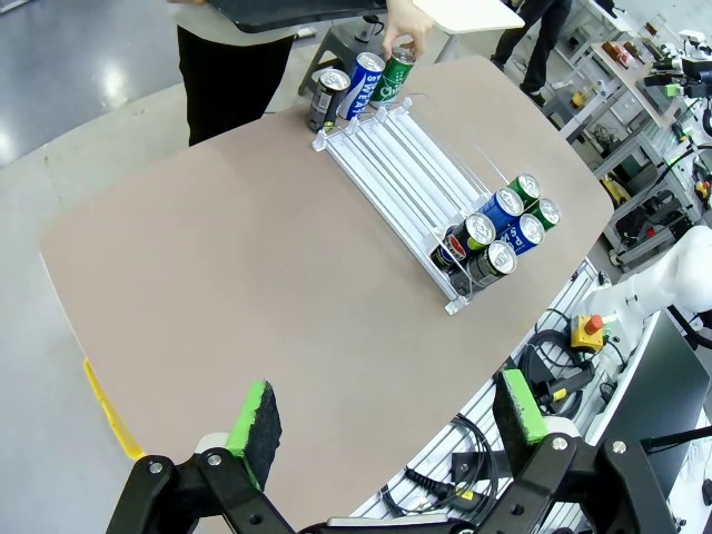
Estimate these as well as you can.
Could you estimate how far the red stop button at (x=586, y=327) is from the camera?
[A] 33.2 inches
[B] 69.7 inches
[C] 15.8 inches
A
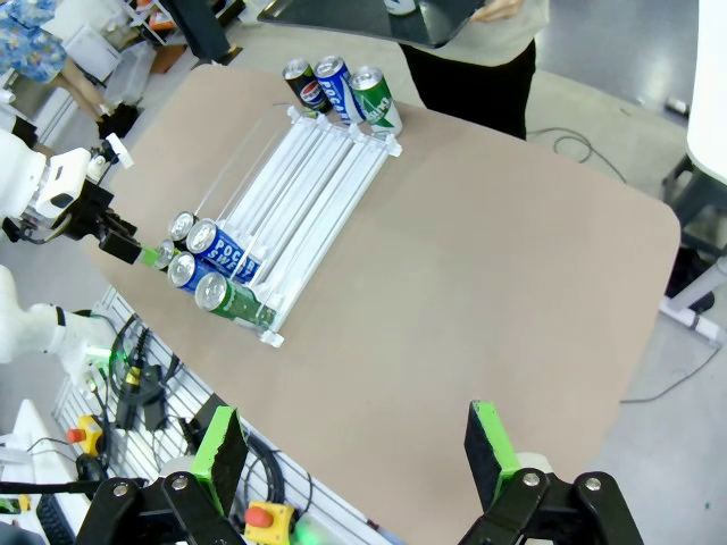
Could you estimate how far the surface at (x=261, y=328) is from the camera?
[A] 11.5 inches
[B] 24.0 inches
B
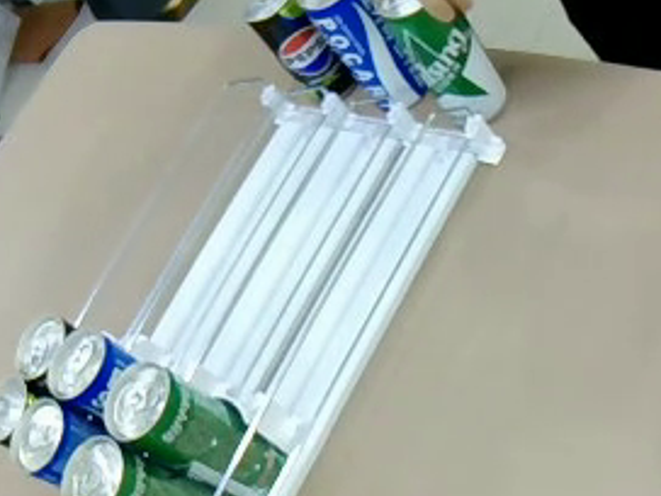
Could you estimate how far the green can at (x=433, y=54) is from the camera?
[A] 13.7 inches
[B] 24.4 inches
B
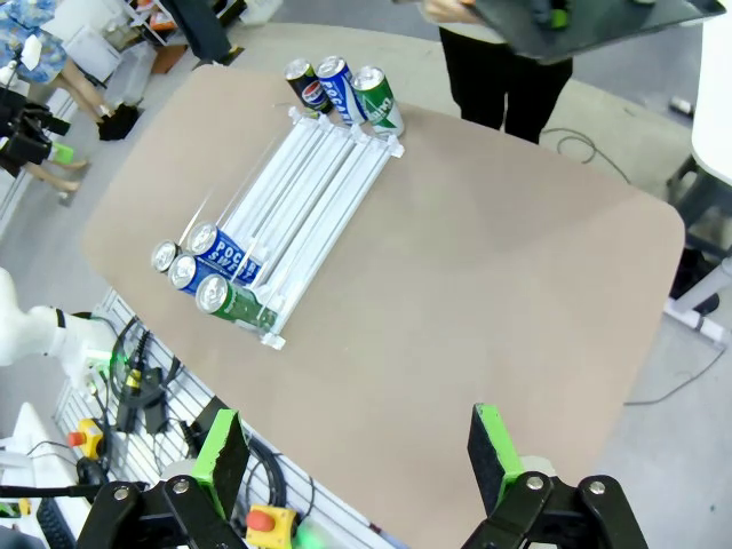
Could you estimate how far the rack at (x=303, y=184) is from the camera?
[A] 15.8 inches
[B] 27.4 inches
B
